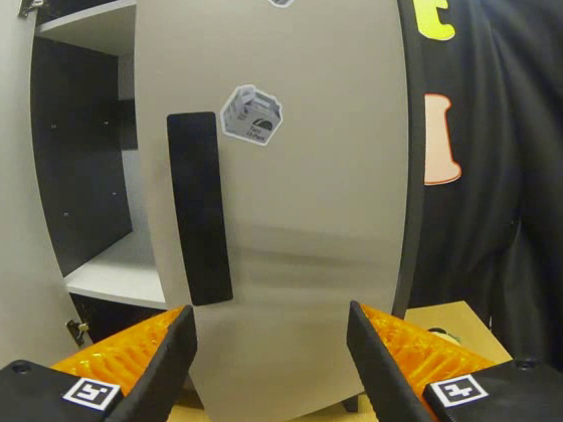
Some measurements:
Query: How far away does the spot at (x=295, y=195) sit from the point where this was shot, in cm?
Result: 30.1
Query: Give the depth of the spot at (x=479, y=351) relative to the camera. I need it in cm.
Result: 64.3
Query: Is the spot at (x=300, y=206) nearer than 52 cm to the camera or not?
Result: yep
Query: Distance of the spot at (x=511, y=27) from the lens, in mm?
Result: 739
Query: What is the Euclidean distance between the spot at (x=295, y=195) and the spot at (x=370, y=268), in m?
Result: 0.131
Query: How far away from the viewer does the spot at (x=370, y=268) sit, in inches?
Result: 13.4
